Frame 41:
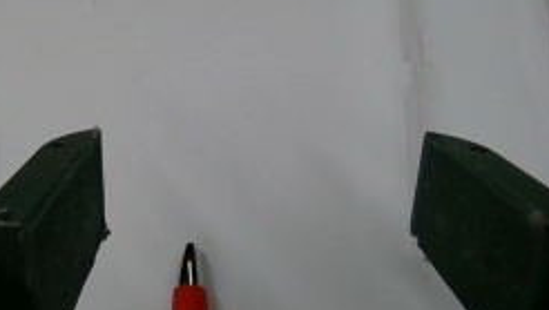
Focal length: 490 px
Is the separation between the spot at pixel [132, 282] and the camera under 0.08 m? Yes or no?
No.

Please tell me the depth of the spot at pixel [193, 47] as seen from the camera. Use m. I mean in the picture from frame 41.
0.231 m.

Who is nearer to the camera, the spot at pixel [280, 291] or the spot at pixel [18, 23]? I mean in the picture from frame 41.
The spot at pixel [280, 291].

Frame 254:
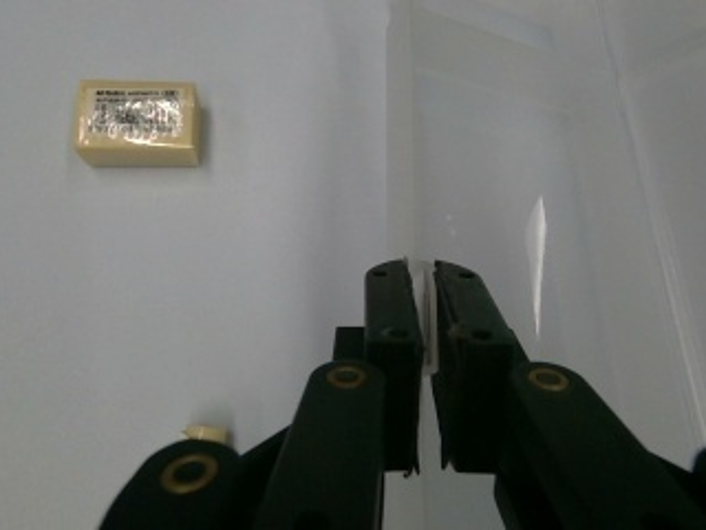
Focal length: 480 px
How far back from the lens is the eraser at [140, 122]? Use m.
0.141 m.

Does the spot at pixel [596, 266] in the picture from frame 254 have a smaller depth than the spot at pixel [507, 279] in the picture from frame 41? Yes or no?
No.

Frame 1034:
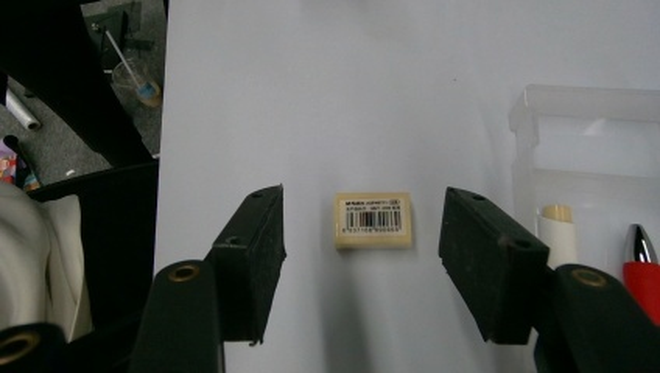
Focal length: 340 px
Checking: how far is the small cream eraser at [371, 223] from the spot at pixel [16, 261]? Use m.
0.238 m.

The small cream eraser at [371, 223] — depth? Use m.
0.141 m.

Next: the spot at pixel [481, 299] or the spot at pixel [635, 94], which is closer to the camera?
The spot at pixel [481, 299].

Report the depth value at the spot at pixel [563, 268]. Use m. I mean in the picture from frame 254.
0.111 m.

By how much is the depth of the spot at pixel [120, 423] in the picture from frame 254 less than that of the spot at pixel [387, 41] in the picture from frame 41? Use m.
0.104 m.

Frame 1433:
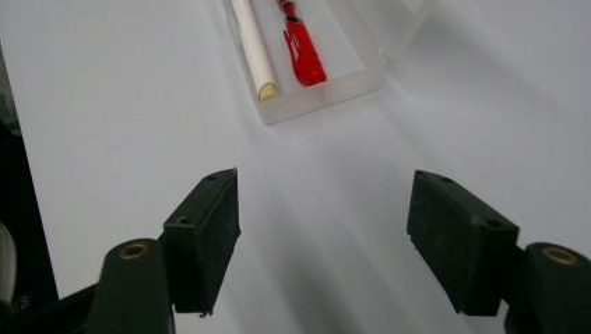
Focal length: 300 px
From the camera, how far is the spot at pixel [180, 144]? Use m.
0.167 m.

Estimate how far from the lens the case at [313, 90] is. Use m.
0.163 m.

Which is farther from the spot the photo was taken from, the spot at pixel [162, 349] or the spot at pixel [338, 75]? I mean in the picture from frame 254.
The spot at pixel [338, 75].

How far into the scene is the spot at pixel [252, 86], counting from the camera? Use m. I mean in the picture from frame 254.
0.163 m.

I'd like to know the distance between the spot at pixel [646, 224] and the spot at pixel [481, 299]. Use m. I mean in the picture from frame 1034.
0.119 m.

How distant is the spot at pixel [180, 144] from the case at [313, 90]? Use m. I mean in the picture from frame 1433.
0.078 m.

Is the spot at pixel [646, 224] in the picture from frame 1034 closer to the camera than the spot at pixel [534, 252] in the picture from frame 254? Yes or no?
No.

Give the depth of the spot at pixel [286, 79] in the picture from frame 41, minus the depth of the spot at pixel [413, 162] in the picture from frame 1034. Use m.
0.056 m.

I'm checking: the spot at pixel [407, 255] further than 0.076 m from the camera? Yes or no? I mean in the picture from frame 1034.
Yes.

